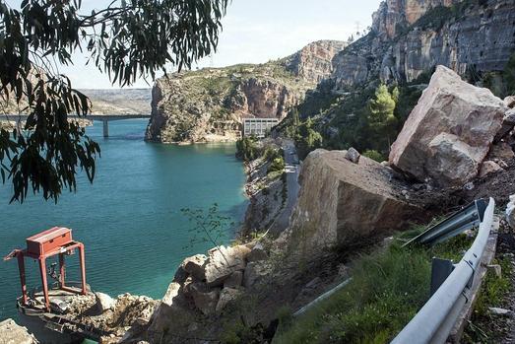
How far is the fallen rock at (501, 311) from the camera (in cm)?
276.8
